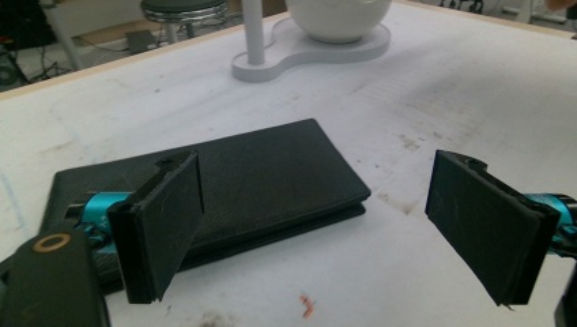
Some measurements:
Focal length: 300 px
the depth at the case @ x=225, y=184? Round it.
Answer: 19 cm
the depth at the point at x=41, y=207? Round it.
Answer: 20 cm
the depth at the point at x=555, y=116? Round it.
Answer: 28 cm
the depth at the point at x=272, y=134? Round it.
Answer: 23 cm
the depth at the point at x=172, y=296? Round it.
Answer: 15 cm
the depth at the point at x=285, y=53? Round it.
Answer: 36 cm
